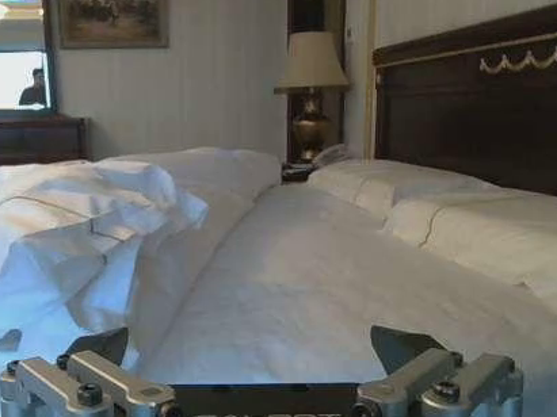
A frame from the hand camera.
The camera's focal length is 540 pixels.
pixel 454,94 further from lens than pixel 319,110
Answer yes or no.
No
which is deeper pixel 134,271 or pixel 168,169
pixel 168,169
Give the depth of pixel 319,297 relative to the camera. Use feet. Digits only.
3.4
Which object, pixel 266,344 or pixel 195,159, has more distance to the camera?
pixel 195,159
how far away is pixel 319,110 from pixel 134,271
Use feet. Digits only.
8.1
